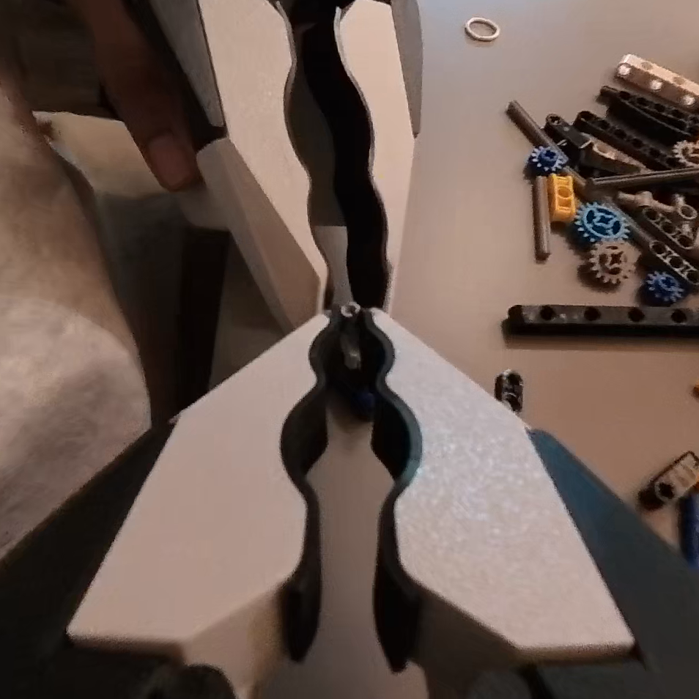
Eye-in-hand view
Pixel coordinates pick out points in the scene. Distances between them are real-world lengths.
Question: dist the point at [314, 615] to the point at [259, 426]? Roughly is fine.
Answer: about 3 centimetres

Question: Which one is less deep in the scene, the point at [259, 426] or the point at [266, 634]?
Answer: the point at [266, 634]

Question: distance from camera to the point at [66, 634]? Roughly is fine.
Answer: about 6 centimetres

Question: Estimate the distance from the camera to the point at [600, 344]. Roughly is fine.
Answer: about 21 centimetres

